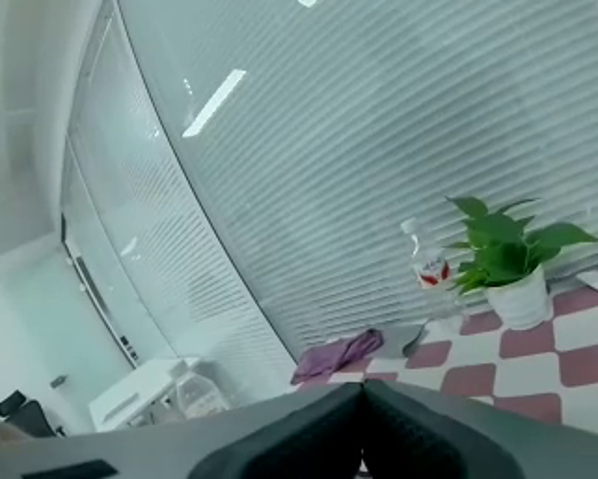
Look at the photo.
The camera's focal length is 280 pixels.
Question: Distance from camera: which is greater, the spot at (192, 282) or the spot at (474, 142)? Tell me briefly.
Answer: The spot at (192, 282).

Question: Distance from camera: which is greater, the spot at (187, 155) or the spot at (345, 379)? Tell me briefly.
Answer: The spot at (187, 155).

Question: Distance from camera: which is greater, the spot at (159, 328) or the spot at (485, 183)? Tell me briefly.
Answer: The spot at (159, 328).

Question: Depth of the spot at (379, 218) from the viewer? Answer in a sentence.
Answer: It's roughly 59.1 cm from the lens.

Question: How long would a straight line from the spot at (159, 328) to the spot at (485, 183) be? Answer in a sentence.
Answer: They're about 190.7 cm apart.

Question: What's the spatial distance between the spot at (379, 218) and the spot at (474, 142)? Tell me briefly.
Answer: Best guess: 25.2 cm.

